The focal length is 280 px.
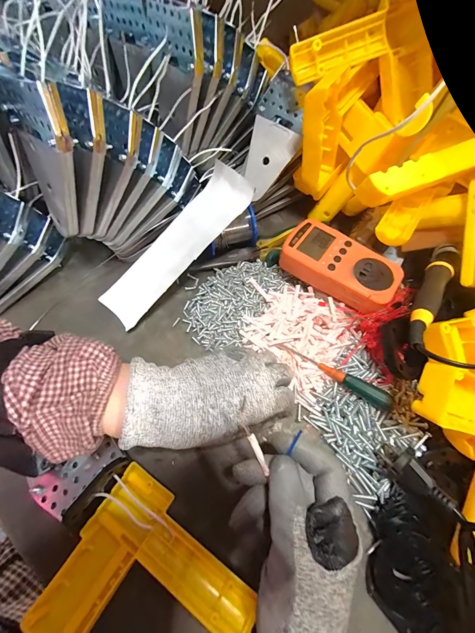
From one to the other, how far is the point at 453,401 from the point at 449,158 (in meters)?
0.223

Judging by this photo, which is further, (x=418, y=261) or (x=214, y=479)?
(x=418, y=261)

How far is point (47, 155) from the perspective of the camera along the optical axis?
0.231 metres

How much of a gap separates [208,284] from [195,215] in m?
0.084

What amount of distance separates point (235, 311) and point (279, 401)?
125 millimetres

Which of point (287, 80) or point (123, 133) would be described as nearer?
point (123, 133)

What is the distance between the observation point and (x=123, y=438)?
0.199 meters

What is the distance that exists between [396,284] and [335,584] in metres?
0.250

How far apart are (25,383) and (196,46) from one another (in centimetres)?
31.3

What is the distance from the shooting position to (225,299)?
1.093 ft

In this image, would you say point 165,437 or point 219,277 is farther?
point 219,277

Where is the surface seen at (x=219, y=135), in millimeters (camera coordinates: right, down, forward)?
(-22, -229, 341)

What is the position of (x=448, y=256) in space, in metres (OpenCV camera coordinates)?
(0.232, -0.066, 0.299)

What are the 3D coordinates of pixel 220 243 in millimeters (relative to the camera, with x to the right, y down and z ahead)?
(-22, -94, 352)

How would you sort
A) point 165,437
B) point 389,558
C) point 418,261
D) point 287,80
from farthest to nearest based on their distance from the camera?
point 418,261 → point 287,80 → point 389,558 → point 165,437

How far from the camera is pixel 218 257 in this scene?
36.1cm

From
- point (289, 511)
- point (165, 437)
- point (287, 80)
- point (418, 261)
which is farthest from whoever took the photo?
point (418, 261)

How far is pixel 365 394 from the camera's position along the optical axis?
10.58 inches

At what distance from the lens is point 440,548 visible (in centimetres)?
22.9

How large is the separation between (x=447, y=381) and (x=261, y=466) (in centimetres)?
14.6

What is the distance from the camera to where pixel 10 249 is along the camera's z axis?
11.43 inches

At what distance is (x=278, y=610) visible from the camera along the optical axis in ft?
0.527

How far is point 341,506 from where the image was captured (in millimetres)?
183
